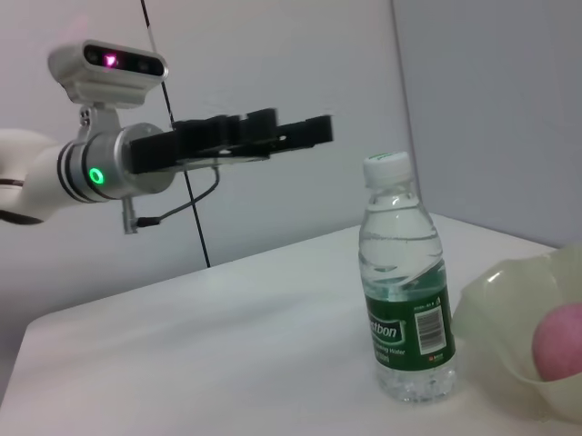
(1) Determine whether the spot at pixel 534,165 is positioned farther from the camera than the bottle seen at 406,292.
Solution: Yes.
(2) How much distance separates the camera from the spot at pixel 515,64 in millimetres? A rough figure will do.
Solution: It's about 616 mm away.
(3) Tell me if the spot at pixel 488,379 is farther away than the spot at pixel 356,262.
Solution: No.
